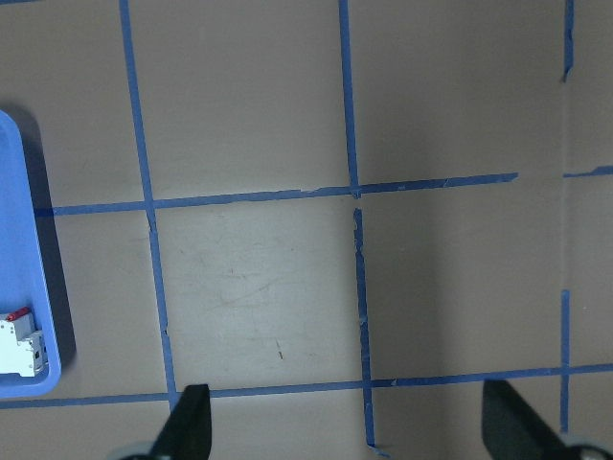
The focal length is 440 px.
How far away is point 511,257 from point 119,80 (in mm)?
492

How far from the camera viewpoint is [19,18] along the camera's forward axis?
1.606 ft

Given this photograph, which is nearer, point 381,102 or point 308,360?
point 381,102

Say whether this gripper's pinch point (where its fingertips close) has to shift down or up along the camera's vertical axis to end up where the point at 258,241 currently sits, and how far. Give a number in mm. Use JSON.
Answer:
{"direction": "up", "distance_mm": 45}

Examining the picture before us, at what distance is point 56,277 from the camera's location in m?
0.530

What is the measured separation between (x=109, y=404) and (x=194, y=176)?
306 mm

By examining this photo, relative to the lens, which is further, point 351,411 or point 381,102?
point 351,411

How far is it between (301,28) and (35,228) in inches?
14.77

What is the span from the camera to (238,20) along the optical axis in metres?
0.486

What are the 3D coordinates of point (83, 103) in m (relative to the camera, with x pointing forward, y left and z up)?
(0.501, 0.255, 0.146)

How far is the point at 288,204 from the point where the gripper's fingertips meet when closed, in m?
0.367

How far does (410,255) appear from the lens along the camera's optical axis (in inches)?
20.51

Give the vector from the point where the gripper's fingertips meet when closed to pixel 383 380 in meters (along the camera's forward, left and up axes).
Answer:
(0.383, -0.078, -0.125)

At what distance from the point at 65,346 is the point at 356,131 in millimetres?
435

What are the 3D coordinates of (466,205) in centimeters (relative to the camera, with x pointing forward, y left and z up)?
(51.2, -18.1, 3.0)

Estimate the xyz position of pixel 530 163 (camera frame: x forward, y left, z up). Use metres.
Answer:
(0.504, -0.250, 0.078)

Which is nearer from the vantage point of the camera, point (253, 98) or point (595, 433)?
point (253, 98)

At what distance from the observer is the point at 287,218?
1.695ft

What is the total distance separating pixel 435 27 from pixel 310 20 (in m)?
0.136

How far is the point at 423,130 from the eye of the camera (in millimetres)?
500

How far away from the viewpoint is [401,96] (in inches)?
19.50

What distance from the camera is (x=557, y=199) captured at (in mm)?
509

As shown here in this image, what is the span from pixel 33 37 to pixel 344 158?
37.2 centimetres

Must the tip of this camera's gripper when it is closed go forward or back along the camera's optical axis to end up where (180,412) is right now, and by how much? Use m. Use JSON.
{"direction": "back", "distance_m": 0.035}

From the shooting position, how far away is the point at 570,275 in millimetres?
521
